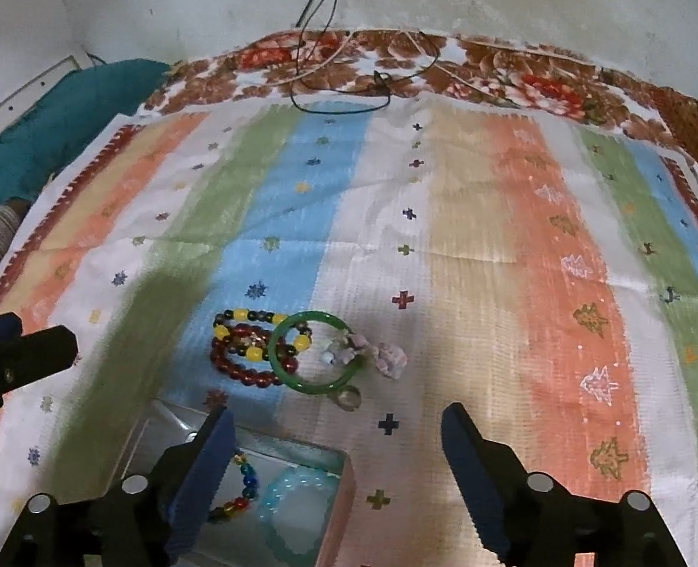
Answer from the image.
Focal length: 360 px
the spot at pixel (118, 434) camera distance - 9.7 inches
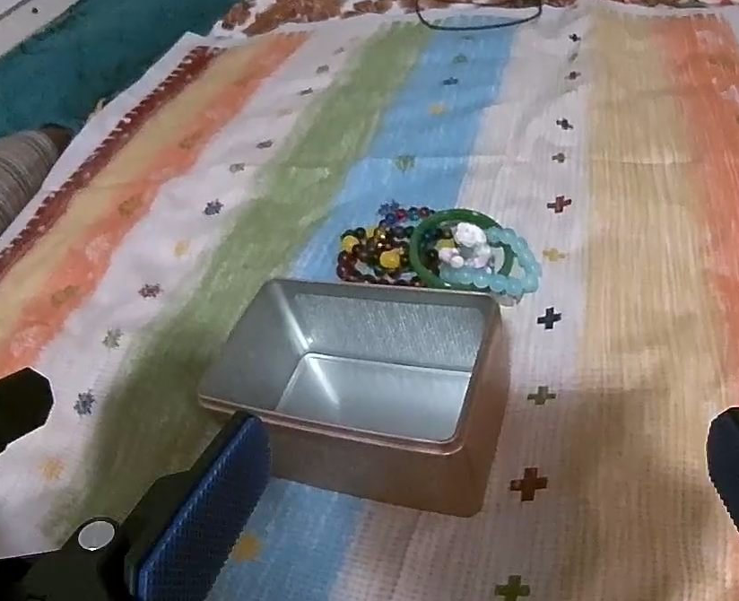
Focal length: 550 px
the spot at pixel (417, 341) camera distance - 12.4 inches
